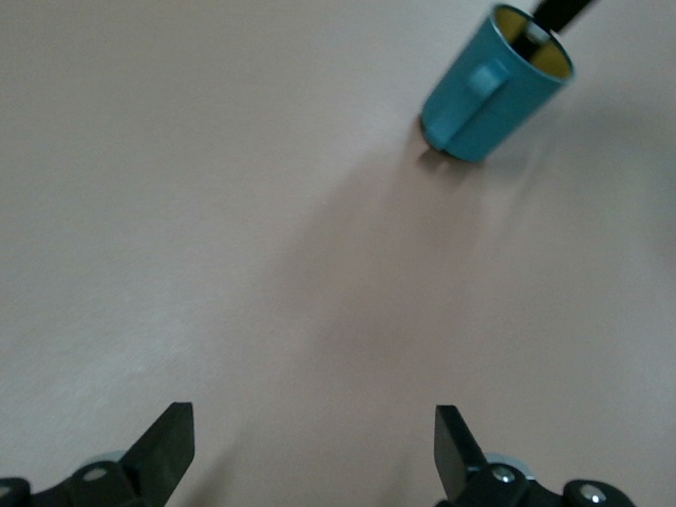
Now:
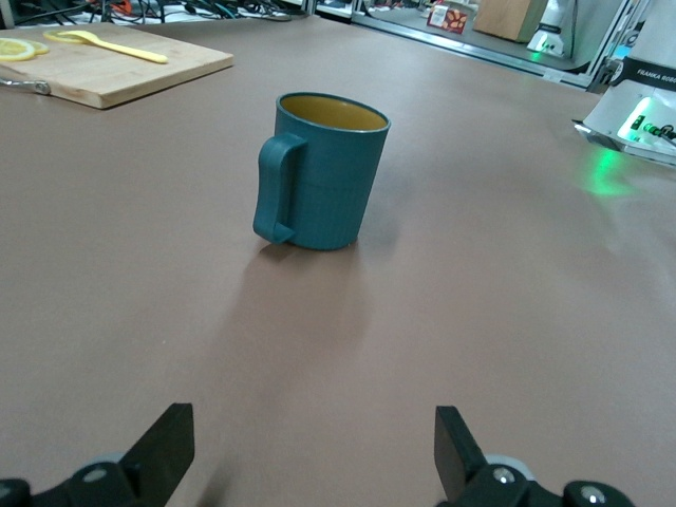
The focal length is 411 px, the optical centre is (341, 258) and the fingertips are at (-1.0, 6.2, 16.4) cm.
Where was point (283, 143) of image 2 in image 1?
[493, 73]
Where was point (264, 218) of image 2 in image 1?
[443, 130]
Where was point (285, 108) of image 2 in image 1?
[499, 27]
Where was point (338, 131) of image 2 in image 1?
[535, 72]
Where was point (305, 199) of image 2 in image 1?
[480, 120]
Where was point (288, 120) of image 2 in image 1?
[499, 44]
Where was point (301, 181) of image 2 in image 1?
[488, 107]
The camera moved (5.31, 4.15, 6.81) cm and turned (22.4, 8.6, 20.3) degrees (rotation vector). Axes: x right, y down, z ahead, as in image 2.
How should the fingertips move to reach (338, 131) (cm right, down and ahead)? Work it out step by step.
Match in image 1: (535, 72)
Lens distortion: small
Corrected for the turn = (535, 72) rotated by (-22.4, -8.6, -20.3) degrees = (410, 209)
Disparity in y = 209 - 131 = 78 px
Pixels from centre = 209 - 258 = -49 px
Depth = (focal length * move down - pixels from centre * move ahead) / disparity = (411 * 4.15 - (-49) * 6.81) / 78 = (1705.65 - (-333.69)) / 78 = 2039.34 / 78 = 26.1 cm
Right of the camera = (x - centre x) * depth / focal length = (338 - 341) * 26.1 / 411 = -0.2 cm
Down from the camera = (y - centre y) * depth / focal length = (131 - 258) * 26.1 / 411 = -8.1 cm
Offset = (right, down, depth) - fingertips = (-0.2, -8.1, 26.1) - (-1.0, 6.2, 16.4) = (0.8, -14.3, 9.7) cm
Is that point where the fingertips would close? no
